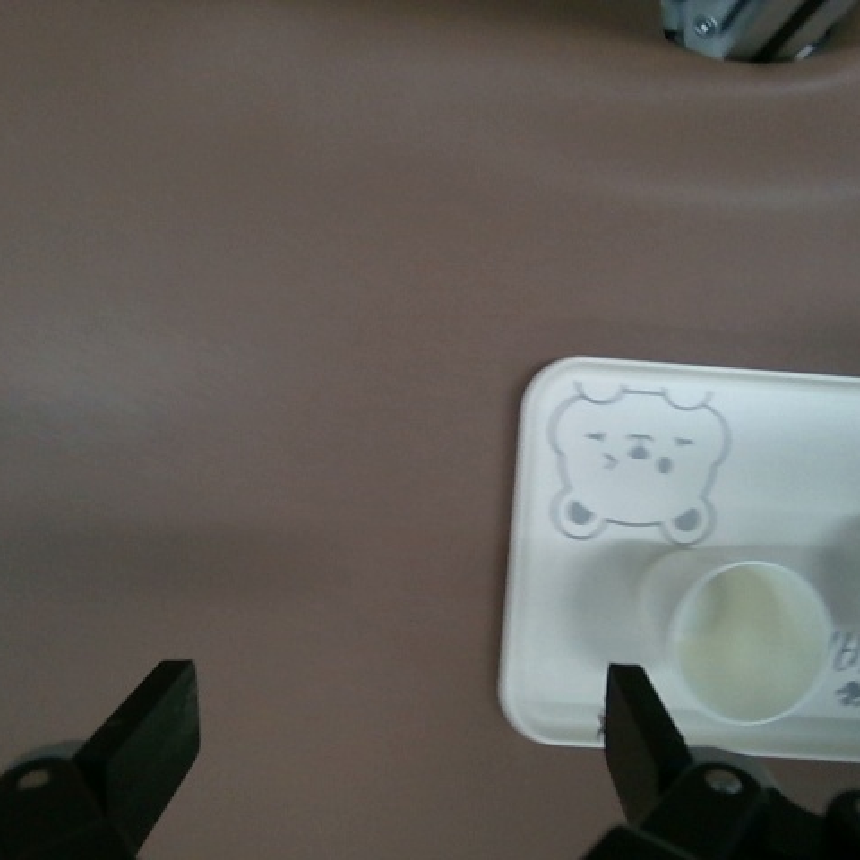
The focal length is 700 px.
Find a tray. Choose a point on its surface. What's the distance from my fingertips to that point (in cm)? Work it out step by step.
Where the fingertips would meet: pixel (401, 700), depth ~ 16.4 cm
Tray: pixel (803, 470), depth ~ 39.9 cm
Forward = object depth - fingertip depth = 39.9 - 16.4 = 23.5 cm
Right of the fingertips ~ 21.8 cm
Down from the fingertips ~ -4.3 cm
Total distance = sqrt(forward**2 + right**2 + down**2) = sqrt(23.5**2 + 21.8**2 + (-4.3)**2) = 32.3 cm
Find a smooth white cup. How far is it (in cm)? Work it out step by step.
Location: (744, 622)
Edge pixels: (715, 718), (747, 558)
Size in pixels = sqrt((747 - 715)**2 + (718 - 558)**2) = 163 px
Physical size ~ 9.0 cm
Depth = focal length * physical size / size in pixels = 700 * 9.0 / 163 = 38.7 cm
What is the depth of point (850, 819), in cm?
9.3
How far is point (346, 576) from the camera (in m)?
0.40
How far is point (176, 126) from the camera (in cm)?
38.9
